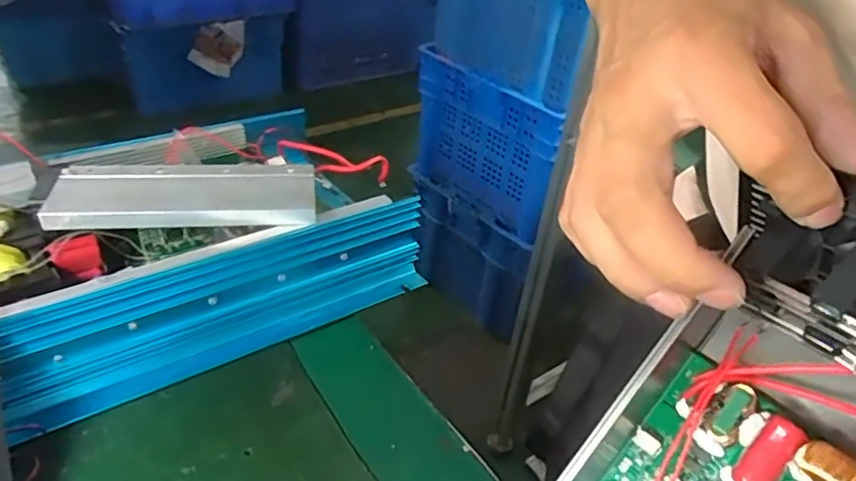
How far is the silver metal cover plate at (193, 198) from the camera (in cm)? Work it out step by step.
Opposite edges: (46, 196), (315, 196)
Real size ~ 17.9 cm
Apparent size = 315 - 46 = 269 px
Focal length ~ 620 px
Distance = focal length * real size / apparent size = 620 * 17.9 / 269 = 41.3 cm
